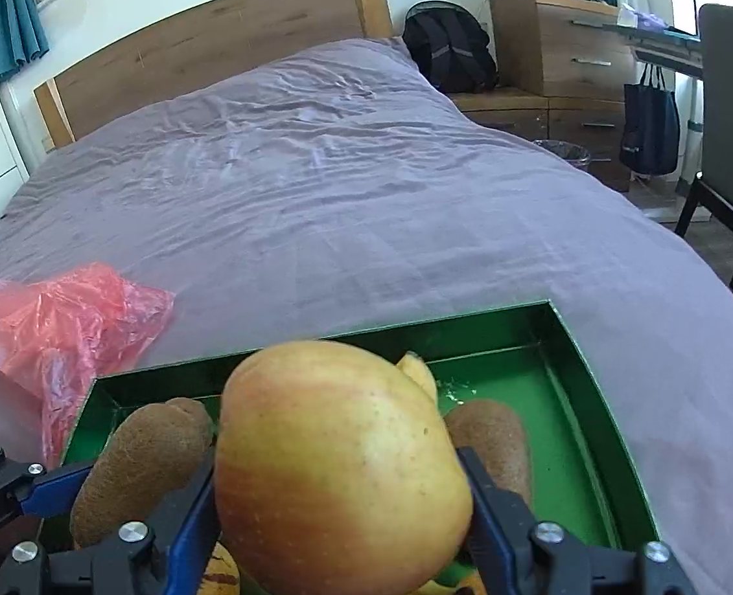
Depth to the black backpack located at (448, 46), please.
about 50.0 inches
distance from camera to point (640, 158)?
about 43.8 inches
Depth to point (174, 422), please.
about 5.4 inches
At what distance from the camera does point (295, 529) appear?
about 2.8 inches
